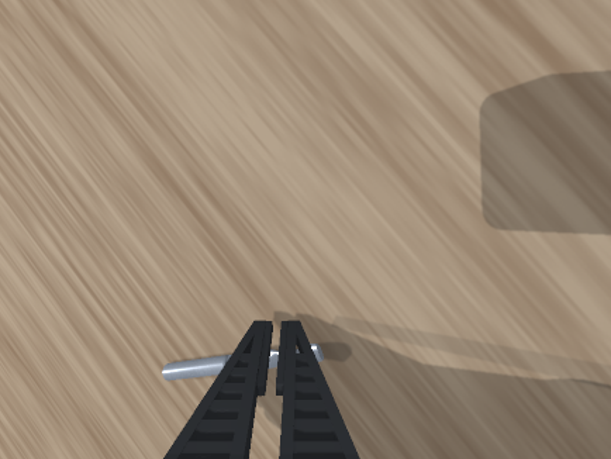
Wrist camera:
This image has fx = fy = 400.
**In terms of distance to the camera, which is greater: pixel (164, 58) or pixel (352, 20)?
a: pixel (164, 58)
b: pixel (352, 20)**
a: pixel (164, 58)

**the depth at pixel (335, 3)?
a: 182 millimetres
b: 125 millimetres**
b: 125 millimetres

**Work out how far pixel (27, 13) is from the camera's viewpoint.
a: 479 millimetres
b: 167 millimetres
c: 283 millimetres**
b: 167 millimetres

